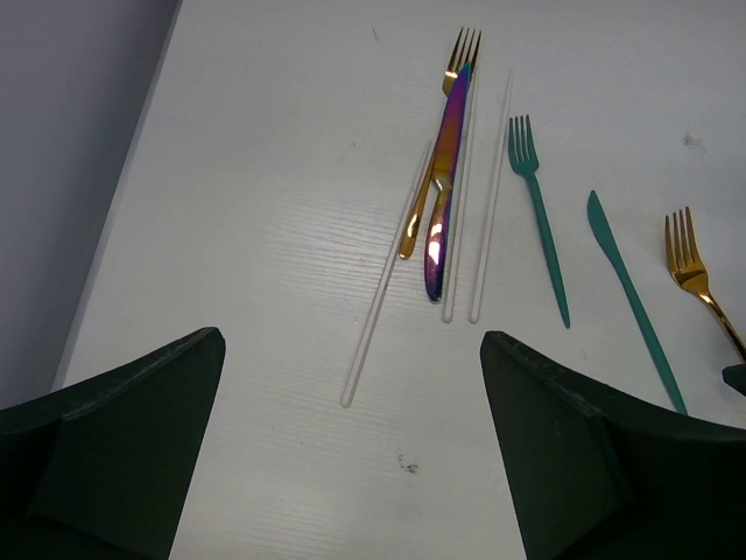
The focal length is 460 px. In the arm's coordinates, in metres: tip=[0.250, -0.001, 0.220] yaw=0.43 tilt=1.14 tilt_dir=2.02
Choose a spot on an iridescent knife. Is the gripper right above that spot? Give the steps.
Iridescent knife: at (449, 137)
Going straight down, the gripper lands at: (368, 379)
Offset right in the image ≈ 0.066 m
Offset up in the image ≈ 0.200 m
Image right, in the arm's axes = (cos(yaw), sin(yaw)) = (cos(0.43), sin(0.43)) = (0.909, 0.417)
Image up, in the arm's axes = (-sin(yaw), cos(yaw)) = (-0.417, 0.909)
Move = offset right × image right + offset up × image up = 0.066 × (0.909, 0.417) + 0.200 × (-0.417, 0.909) = (-0.023, 0.209) m
Target = tip + move = (0.250, -0.001) + (-0.023, 0.209) = (0.227, 0.208) m
Length of the move = √((-0.023)² + 0.209²) = 0.210 m
Lined up (within 0.02 m)? 0.210 ≥ 0.02, so no
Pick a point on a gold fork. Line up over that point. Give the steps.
Gold fork: at (688, 268)
Going straight down, the gripper lands at: (368, 379)
Offset right in the image ≈ 0.250 m
Offset up in the image ≈ 0.085 m
Image right, in the arm's axes = (cos(yaw), sin(yaw)) = (cos(0.43), sin(0.43)) = (0.909, 0.417)
Image up, in the arm's axes = (-sin(yaw), cos(yaw)) = (-0.417, 0.909)
Move = offset right × image right + offset up × image up = 0.250 × (0.909, 0.417) + 0.085 × (-0.417, 0.909) = (0.192, 0.182) m
Target = tip + move = (0.250, -0.001) + (0.192, 0.182) = (0.442, 0.181) m
Length of the move = √(0.192² + 0.182²) = 0.265 m
Already lined up (within 0.02 m)? 0.265 ≥ 0.02, so no
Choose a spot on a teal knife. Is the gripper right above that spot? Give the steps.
Teal knife: at (599, 224)
Going straight down, the gripper lands at: (368, 379)
Offset right in the image ≈ 0.186 m
Offset up in the image ≈ 0.124 m
Image right, in the arm's axes = (cos(yaw), sin(yaw)) = (cos(0.43), sin(0.43)) = (0.909, 0.417)
Image up, in the arm's axes = (-sin(yaw), cos(yaw)) = (-0.417, 0.909)
Move = offset right × image right + offset up × image up = 0.186 × (0.909, 0.417) + 0.124 × (-0.417, 0.909) = (0.117, 0.190) m
Target = tip + move = (0.250, -0.001) + (0.117, 0.190) = (0.367, 0.189) m
Length of the move = √(0.117² + 0.190²) = 0.223 m
Lined up (within 0.02 m)? 0.223 ≥ 0.02, so no
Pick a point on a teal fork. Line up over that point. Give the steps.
Teal fork: at (521, 152)
Going straight down, the gripper lands at: (368, 379)
Offset right in the image ≈ 0.128 m
Offset up in the image ≈ 0.188 m
Image right, in the arm's axes = (cos(yaw), sin(yaw)) = (cos(0.43), sin(0.43)) = (0.909, 0.417)
Image up, in the arm's axes = (-sin(yaw), cos(yaw)) = (-0.417, 0.909)
Move = offset right × image right + offset up × image up = 0.128 × (0.909, 0.417) + 0.188 × (-0.417, 0.909) = (0.038, 0.224) m
Target = tip + move = (0.250, -0.001) + (0.038, 0.224) = (0.288, 0.223) m
Length of the move = √(0.038² + 0.224²) = 0.227 m
Already lined up (within 0.02 m)? 0.227 ≥ 0.02, so no
